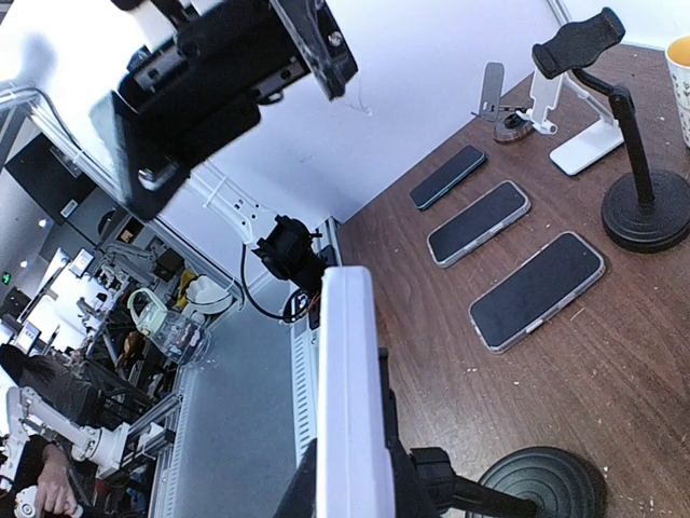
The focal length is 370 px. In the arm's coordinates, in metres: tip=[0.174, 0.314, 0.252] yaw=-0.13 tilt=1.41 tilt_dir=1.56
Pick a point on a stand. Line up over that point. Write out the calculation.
Stand: pixel (645, 207)
Spot straight below the gripper: below the image
Gap right in the image ~ 0.218 m
Gap up in the image ~ 0.219 m
Image right, in the arm's axes = (cos(yaw), sin(yaw)) = (cos(-0.13), sin(-0.13)) = (0.992, -0.130)
Image up, in the arm's axes = (-sin(yaw), cos(yaw)) = (0.130, 0.992)
Move = gap right * image right + gap up * image up = 0.218 * (0.992, -0.130) + 0.219 * (0.130, 0.992) = (0.245, 0.189) m
Goal = tip + move = (0.174, 0.314) + (0.245, 0.189) = (0.419, 0.503) m
Distance to move = sqrt(0.245**2 + 0.189**2) = 0.309 m
Lined up already (within 0.02 m)? 0.309 >= 0.02, so no
